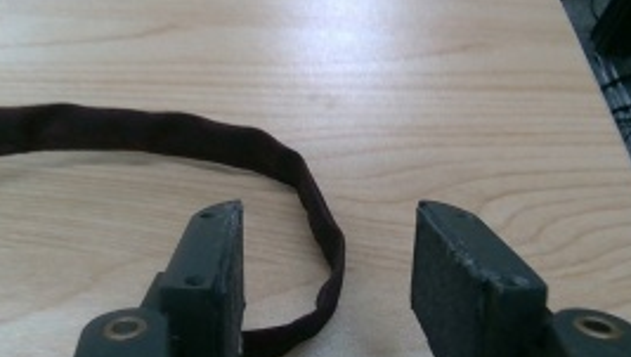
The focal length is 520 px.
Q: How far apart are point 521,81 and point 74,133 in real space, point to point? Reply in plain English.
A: Around 5.7 inches, point to point.
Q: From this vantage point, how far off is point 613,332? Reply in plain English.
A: Maybe 2.6 inches.
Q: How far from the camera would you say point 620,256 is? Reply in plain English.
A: Somewhere near 5.5 inches.
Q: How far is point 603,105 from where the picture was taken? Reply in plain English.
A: It's about 7.0 inches away.
